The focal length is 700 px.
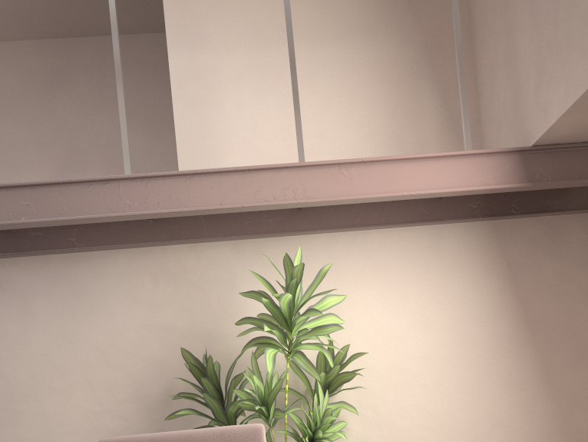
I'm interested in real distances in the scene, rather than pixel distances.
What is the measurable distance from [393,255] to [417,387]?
2.70 ft

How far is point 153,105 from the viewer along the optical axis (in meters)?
6.47

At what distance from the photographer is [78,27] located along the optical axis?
21.2 feet

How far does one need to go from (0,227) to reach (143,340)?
3.36 ft

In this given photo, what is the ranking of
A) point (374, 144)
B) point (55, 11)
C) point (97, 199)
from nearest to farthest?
point (97, 199)
point (374, 144)
point (55, 11)

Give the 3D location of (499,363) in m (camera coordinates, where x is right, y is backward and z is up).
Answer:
(1.27, -4.18, -0.86)

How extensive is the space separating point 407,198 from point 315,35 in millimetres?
1513

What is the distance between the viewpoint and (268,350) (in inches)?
137

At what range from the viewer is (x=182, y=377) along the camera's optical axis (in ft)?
13.6

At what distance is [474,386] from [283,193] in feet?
5.52

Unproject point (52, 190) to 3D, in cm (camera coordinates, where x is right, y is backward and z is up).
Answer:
(-119, -367, 14)

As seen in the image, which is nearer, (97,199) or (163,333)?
(97,199)

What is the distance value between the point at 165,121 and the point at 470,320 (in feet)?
11.2

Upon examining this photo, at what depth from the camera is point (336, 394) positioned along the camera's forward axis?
4.13 metres

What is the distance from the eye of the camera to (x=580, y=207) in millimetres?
4396

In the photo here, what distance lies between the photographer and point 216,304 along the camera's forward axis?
14.0 feet

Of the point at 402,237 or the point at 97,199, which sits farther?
the point at 402,237

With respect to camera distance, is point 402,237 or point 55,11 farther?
point 55,11

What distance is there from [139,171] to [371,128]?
2503 mm

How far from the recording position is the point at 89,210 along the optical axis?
365 cm

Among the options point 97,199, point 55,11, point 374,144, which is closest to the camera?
point 97,199

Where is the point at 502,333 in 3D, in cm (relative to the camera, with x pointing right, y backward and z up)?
(129, -422, -67)

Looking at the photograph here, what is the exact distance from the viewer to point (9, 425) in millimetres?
4076
